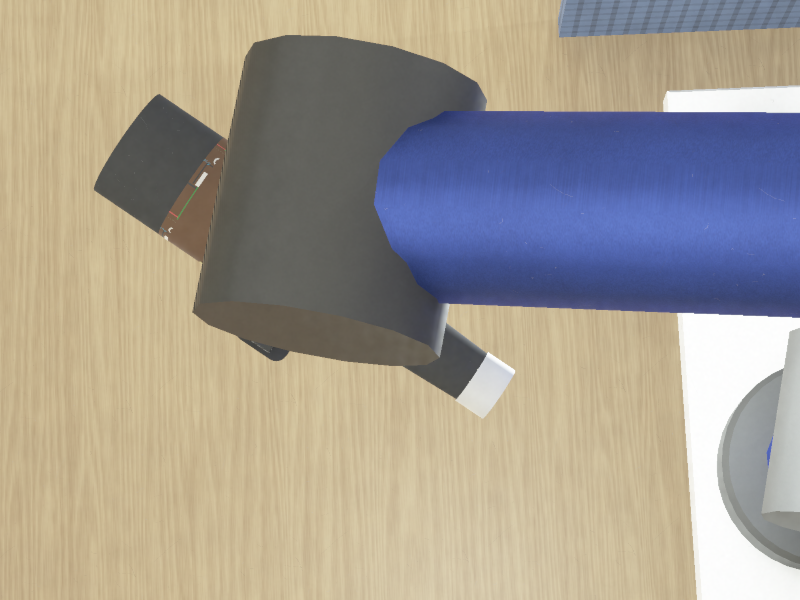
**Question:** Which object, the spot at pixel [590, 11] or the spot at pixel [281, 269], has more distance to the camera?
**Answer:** the spot at pixel [590, 11]

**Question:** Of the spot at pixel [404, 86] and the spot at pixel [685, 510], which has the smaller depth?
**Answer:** the spot at pixel [404, 86]

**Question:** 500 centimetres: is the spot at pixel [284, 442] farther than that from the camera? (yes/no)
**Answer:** no

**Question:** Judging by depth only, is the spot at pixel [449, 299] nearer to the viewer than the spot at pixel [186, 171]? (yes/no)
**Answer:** yes

